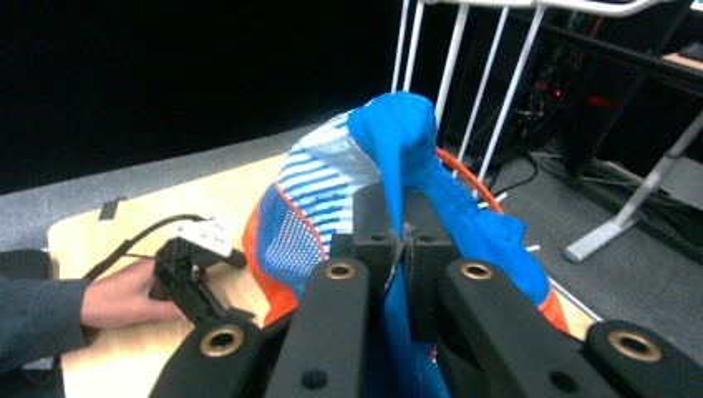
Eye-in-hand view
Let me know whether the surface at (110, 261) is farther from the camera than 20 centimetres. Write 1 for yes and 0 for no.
1
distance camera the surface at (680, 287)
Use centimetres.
About 141.4 centimetres.
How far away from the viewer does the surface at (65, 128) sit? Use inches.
That's 51.1 inches.
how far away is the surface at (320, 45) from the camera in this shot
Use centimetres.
Estimated at 171.3 centimetres.
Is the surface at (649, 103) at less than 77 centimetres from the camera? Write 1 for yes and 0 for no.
0
